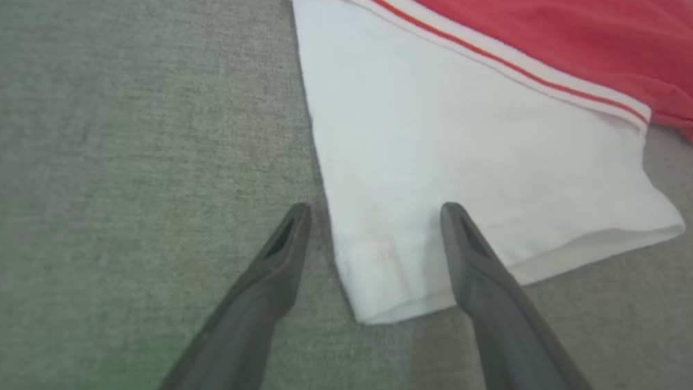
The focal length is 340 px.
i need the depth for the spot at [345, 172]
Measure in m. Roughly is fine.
Maybe 0.11 metres.

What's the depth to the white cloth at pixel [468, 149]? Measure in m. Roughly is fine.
Maybe 0.12 metres.

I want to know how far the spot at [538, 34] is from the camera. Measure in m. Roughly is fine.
Somewhere near 0.15 metres.

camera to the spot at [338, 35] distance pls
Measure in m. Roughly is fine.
0.13 metres or so.

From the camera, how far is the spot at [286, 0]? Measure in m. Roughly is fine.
Its depth is about 0.14 metres.

